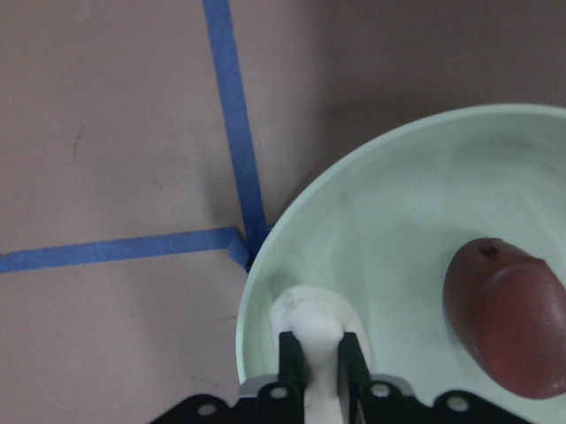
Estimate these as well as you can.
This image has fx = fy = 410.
### the depth at the spot at pixel (528,284)?
14.4 cm

### How far from the camera would you say the spot at pixel (388,314) is?
19.0 cm

### The spot at pixel (26,182) is how far from the camera?
18.2 cm

